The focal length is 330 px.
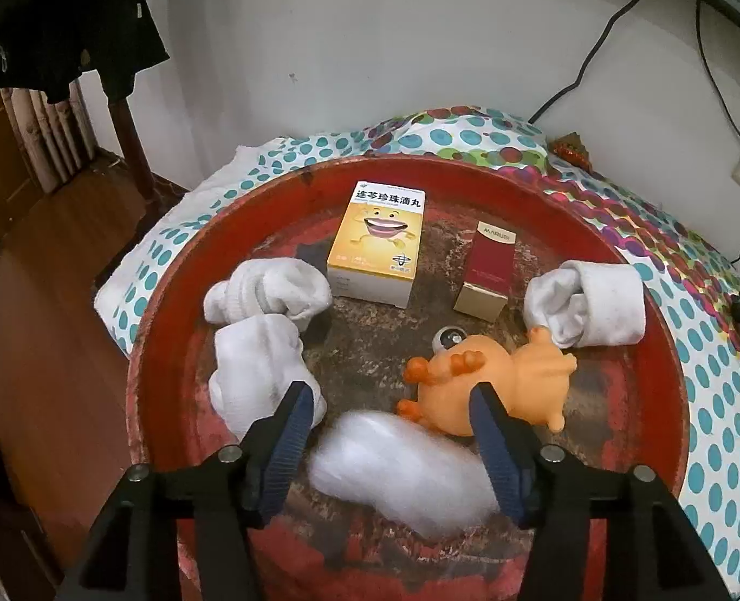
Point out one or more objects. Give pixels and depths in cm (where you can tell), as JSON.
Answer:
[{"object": "orange rubber toy", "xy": [478, 376]}, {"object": "white plastic bag", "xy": [399, 472], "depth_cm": 11.9}, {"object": "yellow box", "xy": [377, 239], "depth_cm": 20.0}, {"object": "dark red box", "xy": [488, 272], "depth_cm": 19.1}, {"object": "round red tray", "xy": [177, 282], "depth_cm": 17.3}]

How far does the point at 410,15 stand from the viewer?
0.35 meters

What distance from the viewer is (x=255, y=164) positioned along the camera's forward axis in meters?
0.57

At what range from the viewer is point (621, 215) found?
29.6 cm

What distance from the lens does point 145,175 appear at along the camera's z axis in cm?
76.5

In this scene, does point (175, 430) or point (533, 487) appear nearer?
point (533, 487)

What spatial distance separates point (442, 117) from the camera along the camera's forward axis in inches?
13.74

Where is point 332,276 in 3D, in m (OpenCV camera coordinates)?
(-0.022, -0.014, 0.195)

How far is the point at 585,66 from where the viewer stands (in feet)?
0.88

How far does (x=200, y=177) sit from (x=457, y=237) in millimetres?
1062

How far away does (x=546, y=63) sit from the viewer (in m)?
0.30

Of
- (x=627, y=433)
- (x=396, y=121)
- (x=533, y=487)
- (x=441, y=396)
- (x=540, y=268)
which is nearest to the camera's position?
(x=533, y=487)

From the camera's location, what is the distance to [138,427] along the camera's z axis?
11.6 centimetres

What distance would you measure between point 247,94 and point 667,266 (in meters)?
0.83

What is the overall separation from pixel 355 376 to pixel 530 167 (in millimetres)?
289

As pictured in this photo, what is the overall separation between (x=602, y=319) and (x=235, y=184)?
22.64 inches

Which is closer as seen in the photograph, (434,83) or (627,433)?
(627,433)

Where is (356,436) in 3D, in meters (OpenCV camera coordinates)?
(-0.006, 0.056, 0.130)
